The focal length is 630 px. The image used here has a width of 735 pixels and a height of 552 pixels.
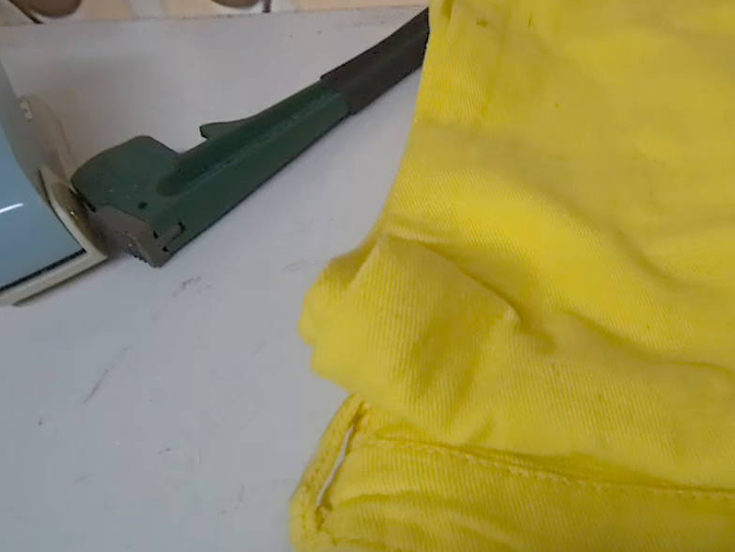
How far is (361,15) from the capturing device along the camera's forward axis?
0.444m

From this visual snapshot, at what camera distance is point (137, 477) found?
24.4 centimetres

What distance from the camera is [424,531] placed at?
19.3cm

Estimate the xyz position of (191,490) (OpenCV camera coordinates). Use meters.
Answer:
(-0.053, 0.066, 0.234)

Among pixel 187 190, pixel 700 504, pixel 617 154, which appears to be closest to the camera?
pixel 700 504

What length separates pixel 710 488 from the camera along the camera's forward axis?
0.167m

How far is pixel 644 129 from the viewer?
266 mm

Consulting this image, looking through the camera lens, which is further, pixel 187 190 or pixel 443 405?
pixel 187 190

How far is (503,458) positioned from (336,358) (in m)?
0.059

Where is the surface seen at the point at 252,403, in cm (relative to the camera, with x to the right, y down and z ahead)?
(-3.7, 4.3, 25.0)

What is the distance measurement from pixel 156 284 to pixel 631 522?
218mm

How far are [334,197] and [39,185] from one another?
10.8cm

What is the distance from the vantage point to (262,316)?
27.8 cm

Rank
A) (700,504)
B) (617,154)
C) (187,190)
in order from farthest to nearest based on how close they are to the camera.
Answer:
(187,190) > (617,154) > (700,504)

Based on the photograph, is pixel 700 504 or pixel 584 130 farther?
pixel 584 130

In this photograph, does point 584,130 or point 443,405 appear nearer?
point 443,405

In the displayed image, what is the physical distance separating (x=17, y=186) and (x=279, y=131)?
100mm

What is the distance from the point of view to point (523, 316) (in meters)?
0.210

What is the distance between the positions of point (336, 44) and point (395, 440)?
28.2 cm

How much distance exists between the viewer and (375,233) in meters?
0.260

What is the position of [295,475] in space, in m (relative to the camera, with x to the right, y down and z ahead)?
(-0.021, 0.061, 0.225)

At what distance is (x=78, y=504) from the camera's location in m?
0.244

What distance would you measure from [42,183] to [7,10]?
276 millimetres
